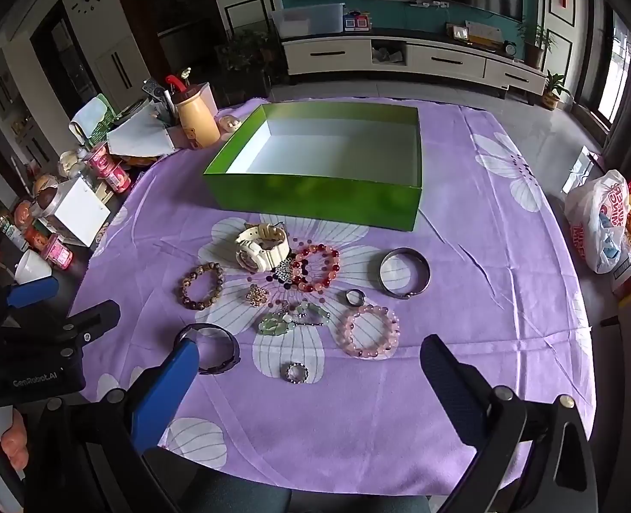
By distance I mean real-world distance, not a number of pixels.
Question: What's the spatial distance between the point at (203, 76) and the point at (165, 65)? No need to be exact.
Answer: 56 centimeters

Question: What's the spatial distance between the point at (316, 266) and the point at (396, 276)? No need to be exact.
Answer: 9 centimeters

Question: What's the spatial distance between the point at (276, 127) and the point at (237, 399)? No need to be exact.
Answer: 45 centimeters

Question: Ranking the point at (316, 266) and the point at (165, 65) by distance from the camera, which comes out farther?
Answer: the point at (165, 65)

